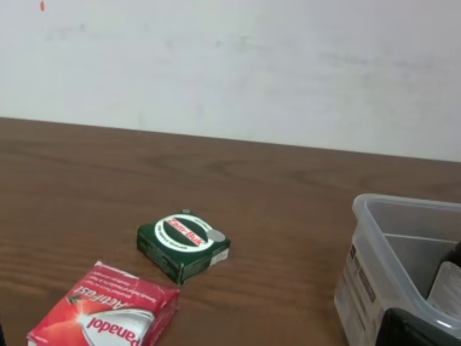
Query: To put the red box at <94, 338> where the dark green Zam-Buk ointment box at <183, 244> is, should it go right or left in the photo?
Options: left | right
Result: right
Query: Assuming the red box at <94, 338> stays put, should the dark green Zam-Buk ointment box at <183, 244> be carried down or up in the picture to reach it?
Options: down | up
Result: down
